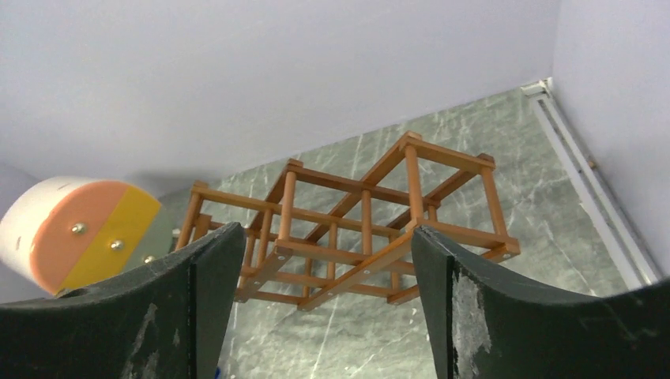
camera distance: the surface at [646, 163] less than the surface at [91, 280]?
yep
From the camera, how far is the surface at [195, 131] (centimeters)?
73.1 cm, roughly.
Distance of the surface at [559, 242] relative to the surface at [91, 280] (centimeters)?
About 78.7 cm apart.
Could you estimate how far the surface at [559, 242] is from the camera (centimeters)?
I'd estimate 48.9 cm.
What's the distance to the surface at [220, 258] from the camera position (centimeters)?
I'd estimate 12.0 cm.
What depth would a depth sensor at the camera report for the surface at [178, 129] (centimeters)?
It's roughly 72.7 cm from the lens.
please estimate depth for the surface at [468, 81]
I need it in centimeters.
It's about 65.2 cm away.
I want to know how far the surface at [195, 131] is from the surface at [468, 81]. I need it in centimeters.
My estimate is 56.6 cm.
